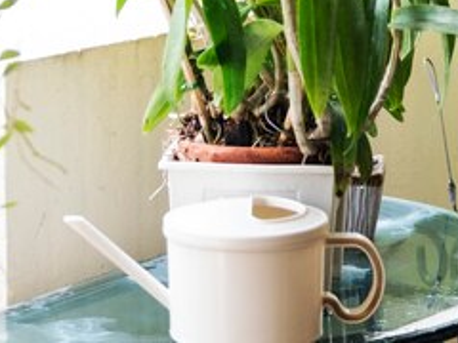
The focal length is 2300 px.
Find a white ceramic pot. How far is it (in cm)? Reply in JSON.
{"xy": [247, 181], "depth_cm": 230.4}
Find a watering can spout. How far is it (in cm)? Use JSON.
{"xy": [119, 258], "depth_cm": 216.1}
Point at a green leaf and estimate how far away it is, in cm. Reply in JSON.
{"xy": [313, 8], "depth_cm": 216.9}
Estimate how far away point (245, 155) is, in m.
2.32
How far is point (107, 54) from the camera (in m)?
2.65
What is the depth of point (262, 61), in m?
2.30
